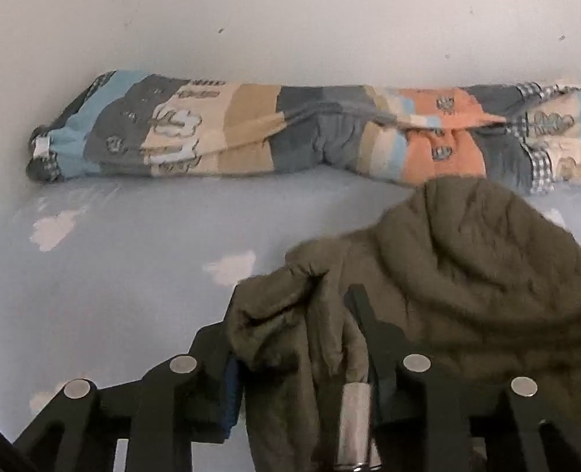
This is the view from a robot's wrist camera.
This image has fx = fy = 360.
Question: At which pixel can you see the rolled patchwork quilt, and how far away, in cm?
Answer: (303, 134), 68.3 centimetres

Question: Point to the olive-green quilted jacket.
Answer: (489, 279)

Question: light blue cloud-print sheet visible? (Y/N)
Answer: Y

